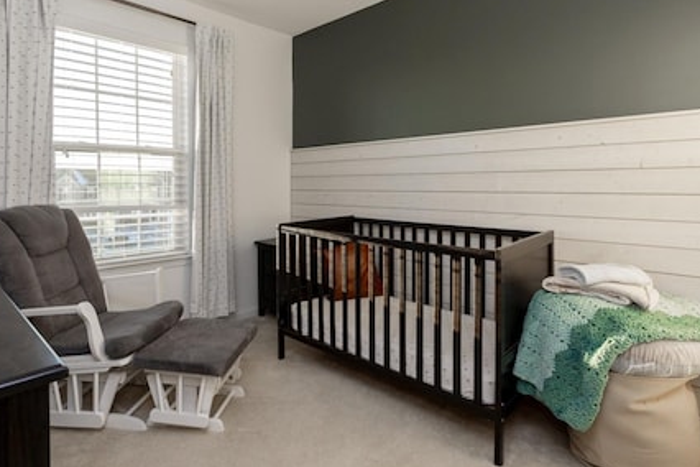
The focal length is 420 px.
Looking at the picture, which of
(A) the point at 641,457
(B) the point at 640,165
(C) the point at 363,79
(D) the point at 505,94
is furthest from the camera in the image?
(C) the point at 363,79

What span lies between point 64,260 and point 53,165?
2.15 feet

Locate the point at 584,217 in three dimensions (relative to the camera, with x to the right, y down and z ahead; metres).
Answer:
(1.19, -0.10, 2.25)

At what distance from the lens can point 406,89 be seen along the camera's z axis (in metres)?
2.93

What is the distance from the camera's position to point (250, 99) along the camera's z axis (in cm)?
338

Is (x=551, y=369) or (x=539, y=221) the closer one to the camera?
(x=551, y=369)

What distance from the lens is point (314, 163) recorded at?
11.7 ft

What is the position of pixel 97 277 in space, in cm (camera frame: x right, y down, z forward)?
(-140, 23, 224)

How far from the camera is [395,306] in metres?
2.59

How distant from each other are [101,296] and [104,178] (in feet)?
2.78

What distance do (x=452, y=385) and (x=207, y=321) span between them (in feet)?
4.14

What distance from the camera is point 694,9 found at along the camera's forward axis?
6.26 ft

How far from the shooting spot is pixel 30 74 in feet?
6.97

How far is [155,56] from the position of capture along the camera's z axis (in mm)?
2762

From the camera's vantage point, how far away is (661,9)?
6.48 feet

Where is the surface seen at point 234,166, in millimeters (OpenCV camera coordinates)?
(-957, -553, 3305)

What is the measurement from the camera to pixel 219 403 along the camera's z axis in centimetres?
217

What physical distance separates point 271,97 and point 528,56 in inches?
81.8

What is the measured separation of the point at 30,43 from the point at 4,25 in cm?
14

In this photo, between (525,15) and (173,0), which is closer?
(525,15)

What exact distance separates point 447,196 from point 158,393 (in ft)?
6.50

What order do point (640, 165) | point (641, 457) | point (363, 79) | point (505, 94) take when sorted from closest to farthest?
point (641, 457) < point (640, 165) < point (505, 94) < point (363, 79)
